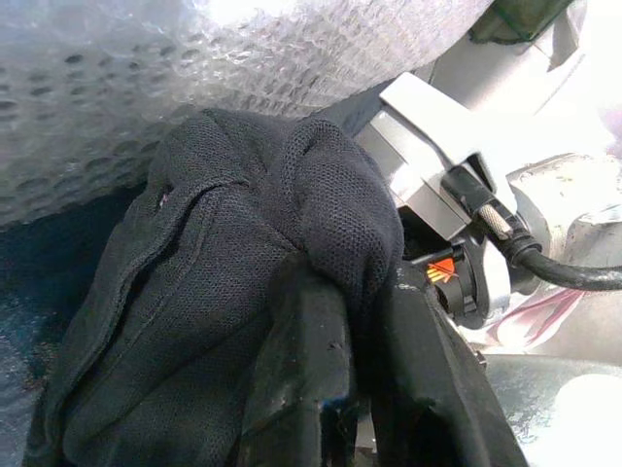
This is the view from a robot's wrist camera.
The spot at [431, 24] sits 0.157 metres from the camera.
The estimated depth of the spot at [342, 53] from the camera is 0.151 metres.
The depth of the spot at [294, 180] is 0.093 metres.
